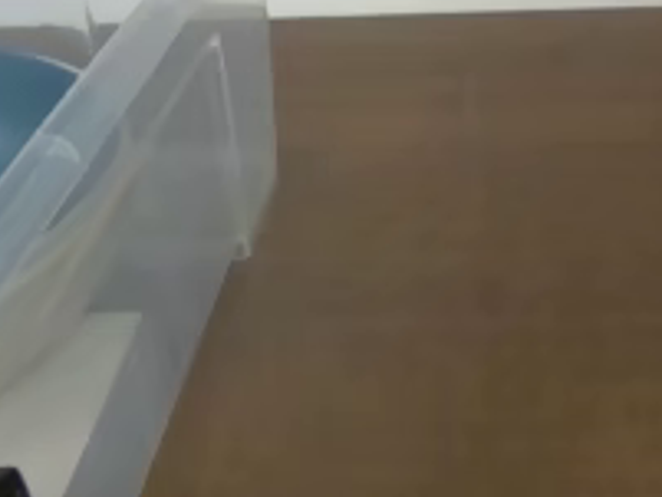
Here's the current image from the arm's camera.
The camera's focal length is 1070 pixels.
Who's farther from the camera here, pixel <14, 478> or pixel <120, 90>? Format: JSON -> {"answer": "pixel <120, 90>"}
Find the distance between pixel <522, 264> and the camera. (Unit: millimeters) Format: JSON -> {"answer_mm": 401}
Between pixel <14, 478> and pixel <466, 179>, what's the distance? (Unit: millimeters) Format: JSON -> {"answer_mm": 367}
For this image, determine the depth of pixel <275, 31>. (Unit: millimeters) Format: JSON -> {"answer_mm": 608}
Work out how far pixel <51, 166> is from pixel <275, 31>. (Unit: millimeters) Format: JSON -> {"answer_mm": 387}
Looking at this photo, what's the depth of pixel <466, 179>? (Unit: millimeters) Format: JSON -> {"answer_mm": 457}
